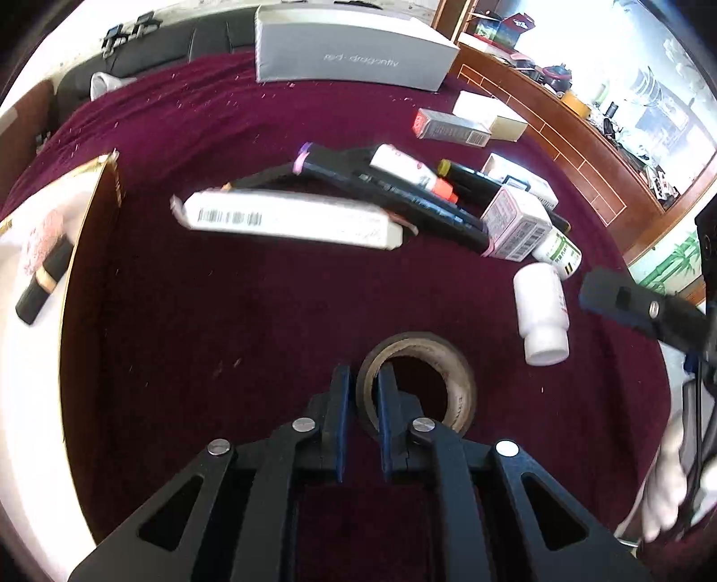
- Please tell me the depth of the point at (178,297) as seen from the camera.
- 13.4 cm
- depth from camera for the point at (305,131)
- 22.7 cm
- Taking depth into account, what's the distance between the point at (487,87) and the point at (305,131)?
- 109.8 cm
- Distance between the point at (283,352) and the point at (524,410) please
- 15.0 cm
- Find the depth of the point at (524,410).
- 14.4 cm
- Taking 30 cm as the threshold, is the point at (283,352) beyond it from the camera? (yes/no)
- no
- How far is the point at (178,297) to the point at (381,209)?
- 13.6 cm
